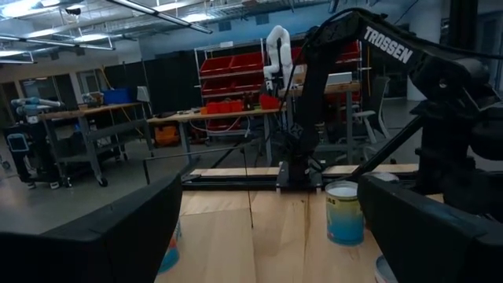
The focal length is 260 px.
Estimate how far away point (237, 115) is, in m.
2.918
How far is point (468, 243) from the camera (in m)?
0.060
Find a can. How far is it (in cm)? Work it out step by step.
Position in the image: (344, 215)
Edges: (343, 181), (345, 244)
Size in the image = √((345 − 343)² + (244 − 181)²) = 63 px
True size ≈ 11.4 cm
Distance = focal length × true size / size in the image = 260 × 11.4 / 63 = 47.0 cm
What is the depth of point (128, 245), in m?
0.067
